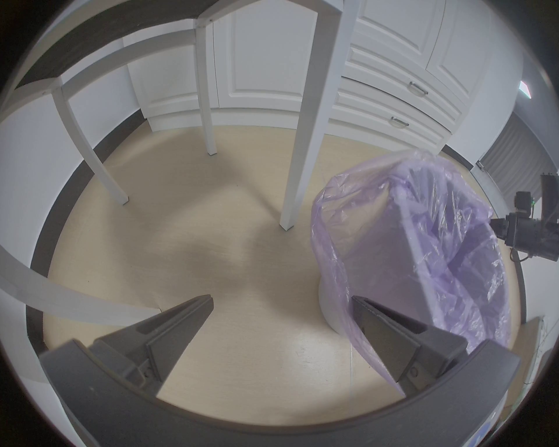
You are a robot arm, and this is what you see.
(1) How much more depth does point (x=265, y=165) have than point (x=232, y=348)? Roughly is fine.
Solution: Around 25 cm
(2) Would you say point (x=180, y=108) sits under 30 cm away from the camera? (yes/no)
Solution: No
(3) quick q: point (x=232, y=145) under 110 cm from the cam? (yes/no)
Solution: Yes
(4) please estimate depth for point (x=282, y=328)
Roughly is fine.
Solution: Around 23 cm
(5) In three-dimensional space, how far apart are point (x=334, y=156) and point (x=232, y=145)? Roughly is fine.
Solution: Around 39 cm
